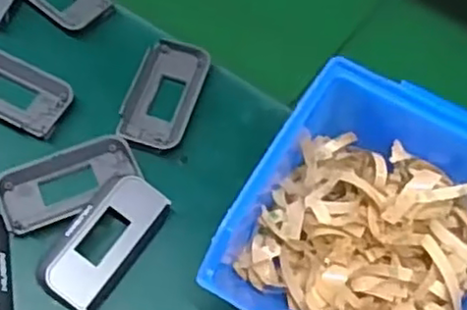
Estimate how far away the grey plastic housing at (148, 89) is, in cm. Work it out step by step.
Edge pixels: (183, 43), (142, 146)
Actual span ≈ 6.5 cm
Apparent span = √((183 − 142)² + (146 − 43)²) = 111 px
Focal length ≈ 670 px
Distance = focal length × actual span / apparent span = 670 × 6.5 / 111 = 39.2 cm
